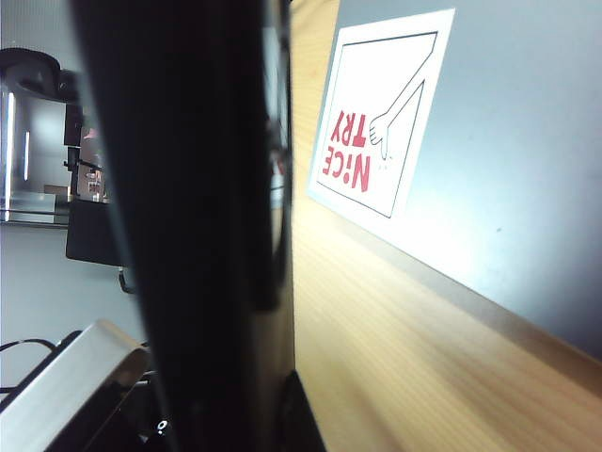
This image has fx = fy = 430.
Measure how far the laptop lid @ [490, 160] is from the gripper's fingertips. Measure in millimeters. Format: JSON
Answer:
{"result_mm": 103}
